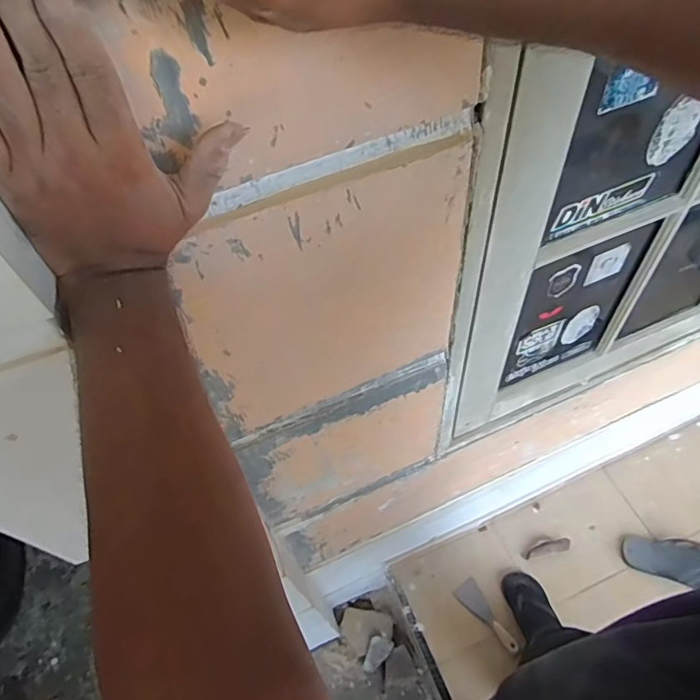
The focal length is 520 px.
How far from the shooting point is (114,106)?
0.26m

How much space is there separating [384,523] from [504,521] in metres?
0.55

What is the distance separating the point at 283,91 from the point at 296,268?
14.5cm

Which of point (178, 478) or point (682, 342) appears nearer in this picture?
point (178, 478)

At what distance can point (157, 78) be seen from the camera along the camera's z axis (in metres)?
0.29

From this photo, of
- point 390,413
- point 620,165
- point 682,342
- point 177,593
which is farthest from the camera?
point 682,342

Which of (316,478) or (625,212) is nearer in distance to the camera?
(625,212)

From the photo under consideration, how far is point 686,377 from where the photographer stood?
1.28 metres

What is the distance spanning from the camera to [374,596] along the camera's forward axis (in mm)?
1694

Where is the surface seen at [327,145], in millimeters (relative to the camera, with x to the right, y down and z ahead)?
(-16, -144, 366)

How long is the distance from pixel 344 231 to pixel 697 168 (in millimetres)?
458

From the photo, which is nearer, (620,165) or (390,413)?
(620,165)

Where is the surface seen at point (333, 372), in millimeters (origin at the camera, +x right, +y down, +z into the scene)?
(-19, 27, 614)

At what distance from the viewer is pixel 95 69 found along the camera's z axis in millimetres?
250

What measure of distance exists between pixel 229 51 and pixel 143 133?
0.07m

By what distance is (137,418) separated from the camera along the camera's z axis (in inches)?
10.74

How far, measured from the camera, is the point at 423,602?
1.45m

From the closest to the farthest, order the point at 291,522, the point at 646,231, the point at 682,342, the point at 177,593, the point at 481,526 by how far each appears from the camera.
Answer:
the point at 177,593 → the point at 646,231 → the point at 291,522 → the point at 682,342 → the point at 481,526

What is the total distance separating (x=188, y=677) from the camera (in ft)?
0.68

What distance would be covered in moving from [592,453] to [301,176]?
1564 millimetres

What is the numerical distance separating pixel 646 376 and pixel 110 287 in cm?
131.5

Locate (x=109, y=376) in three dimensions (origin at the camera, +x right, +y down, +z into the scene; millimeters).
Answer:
(-131, 14, 284)

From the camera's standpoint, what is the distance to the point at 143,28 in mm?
268
